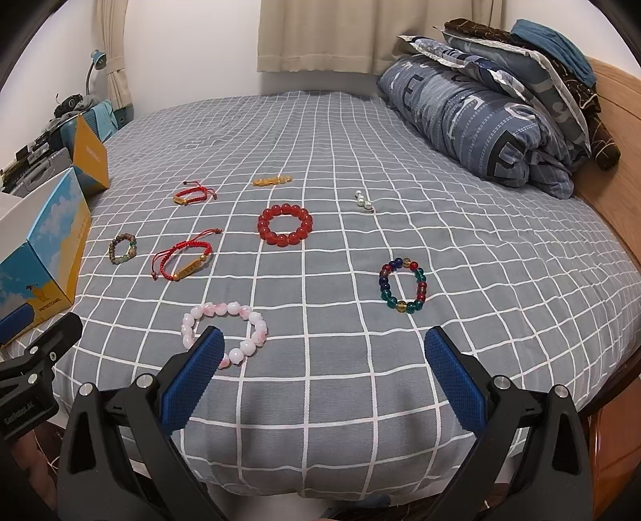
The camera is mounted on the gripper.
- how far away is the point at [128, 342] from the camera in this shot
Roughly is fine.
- 16 cm
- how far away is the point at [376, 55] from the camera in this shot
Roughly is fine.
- 83 cm
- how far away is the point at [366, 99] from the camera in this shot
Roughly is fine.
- 98 cm
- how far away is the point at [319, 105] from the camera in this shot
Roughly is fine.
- 90 cm
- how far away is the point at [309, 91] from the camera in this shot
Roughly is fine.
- 101 cm
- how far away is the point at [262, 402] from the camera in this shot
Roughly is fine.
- 15 cm
